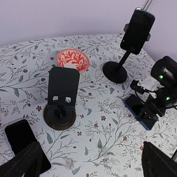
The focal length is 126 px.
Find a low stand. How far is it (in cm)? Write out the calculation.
Position in the image: (62, 87)
Edge pixels: (47, 97), (75, 100)
Apparent size = √((75 − 47)² + (100 − 97)²) = 28 px
Actual size ≈ 6.8 cm
Distance = focal length × actual size ÷ apparent size = 126 × 6.8 ÷ 28 = 30.6 cm
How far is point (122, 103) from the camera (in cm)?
44.5
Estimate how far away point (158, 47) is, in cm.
71.6
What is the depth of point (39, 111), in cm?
33.5
